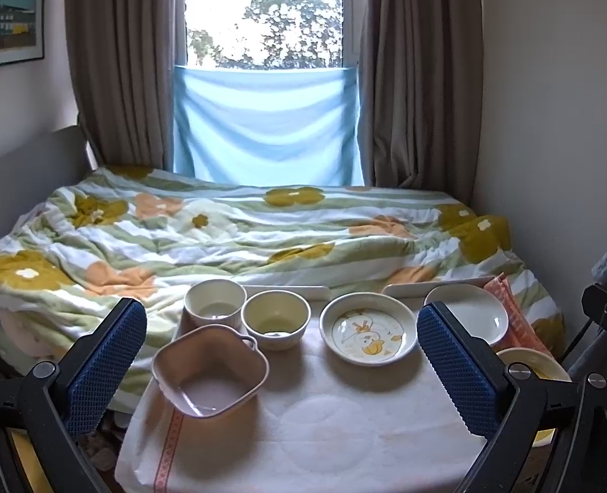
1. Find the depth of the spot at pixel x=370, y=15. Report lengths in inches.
48.4 in.
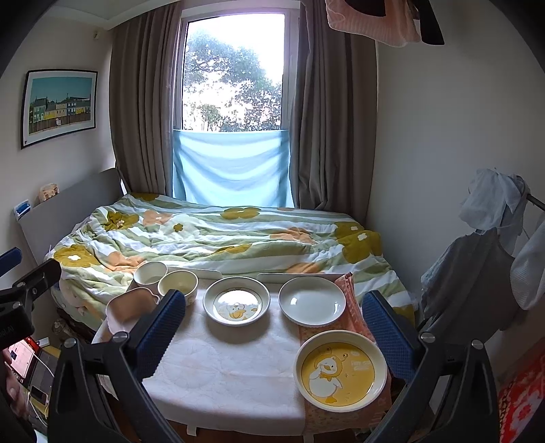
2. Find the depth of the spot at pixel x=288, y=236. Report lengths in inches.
47.2 in.
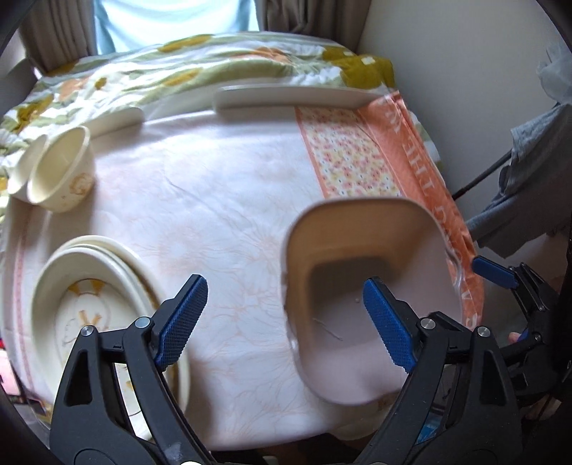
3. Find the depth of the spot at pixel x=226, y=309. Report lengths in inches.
6.8 in.
